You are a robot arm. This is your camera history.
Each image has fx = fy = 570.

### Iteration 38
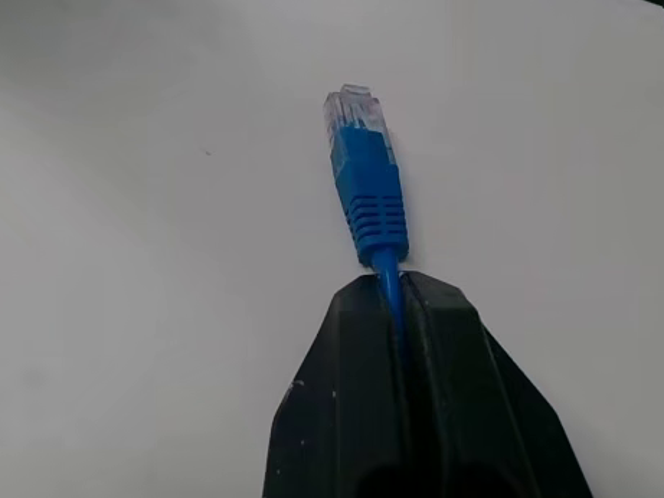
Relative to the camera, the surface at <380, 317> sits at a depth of 78 millimetres.
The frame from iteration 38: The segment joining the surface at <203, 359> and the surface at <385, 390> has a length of 42 millimetres.
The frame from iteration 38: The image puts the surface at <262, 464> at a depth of 84 millimetres.

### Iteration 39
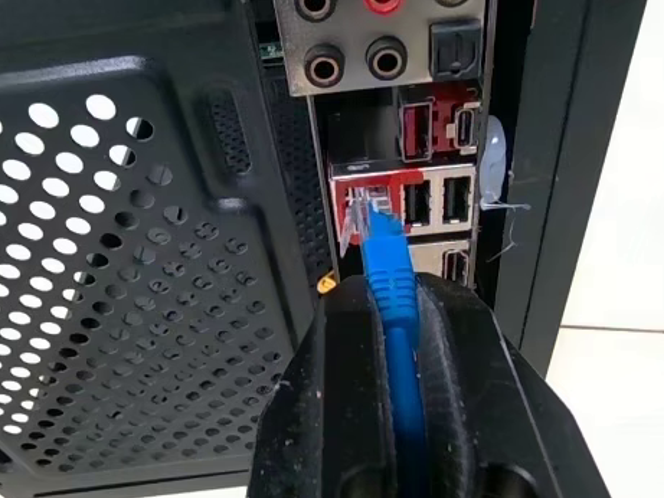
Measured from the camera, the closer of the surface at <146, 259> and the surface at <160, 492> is the surface at <146, 259>.
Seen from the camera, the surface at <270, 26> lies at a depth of 102 millimetres.
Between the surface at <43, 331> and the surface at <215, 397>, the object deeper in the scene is the surface at <215, 397>.
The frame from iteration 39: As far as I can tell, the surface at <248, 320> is 142 millimetres from the camera.
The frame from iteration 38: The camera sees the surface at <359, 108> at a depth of 125 millimetres.
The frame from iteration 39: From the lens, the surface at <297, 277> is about 134 millimetres away.
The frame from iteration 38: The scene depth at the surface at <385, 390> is 65 millimetres.
